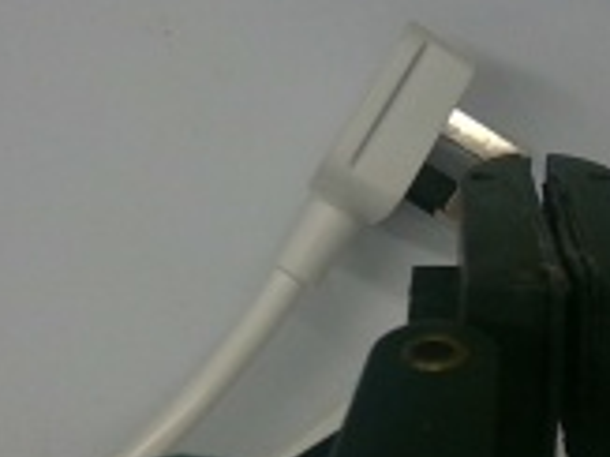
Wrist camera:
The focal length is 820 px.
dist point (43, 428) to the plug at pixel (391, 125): 4 inches
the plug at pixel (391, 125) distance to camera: 6 inches
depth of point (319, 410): 7 inches
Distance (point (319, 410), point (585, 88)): 3 inches
